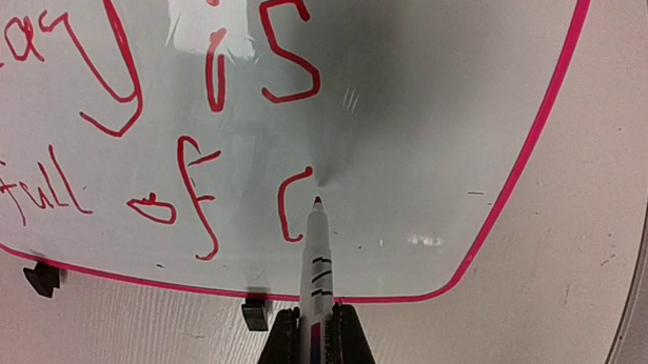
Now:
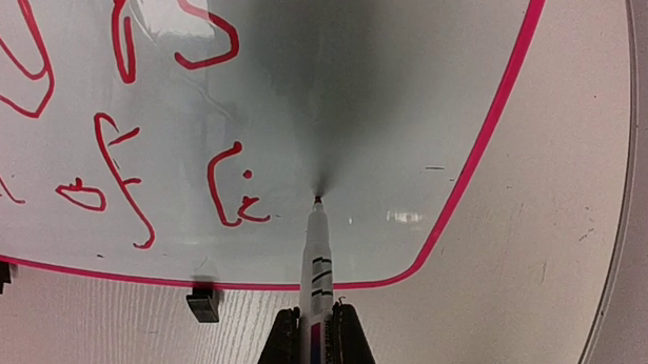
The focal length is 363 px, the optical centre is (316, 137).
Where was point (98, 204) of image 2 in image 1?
[168, 218]
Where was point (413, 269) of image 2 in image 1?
[449, 286]
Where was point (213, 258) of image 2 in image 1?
[270, 270]
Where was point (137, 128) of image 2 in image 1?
[218, 151]
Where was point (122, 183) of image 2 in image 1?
[196, 200]
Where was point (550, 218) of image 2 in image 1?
[575, 243]
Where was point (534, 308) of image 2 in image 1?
[557, 328]
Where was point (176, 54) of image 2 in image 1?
[263, 89]
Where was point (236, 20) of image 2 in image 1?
[319, 64]
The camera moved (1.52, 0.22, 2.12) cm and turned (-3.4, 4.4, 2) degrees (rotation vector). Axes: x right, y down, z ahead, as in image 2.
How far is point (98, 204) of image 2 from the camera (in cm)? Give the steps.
Match in image 1: (168, 218)
Lens distortion: too large to triangulate
Estimated depth ≈ 15.0 cm
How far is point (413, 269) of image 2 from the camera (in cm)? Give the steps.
Match in image 1: (449, 286)
Lens distortion: too large to triangulate
Estimated depth ≈ 21.4 cm
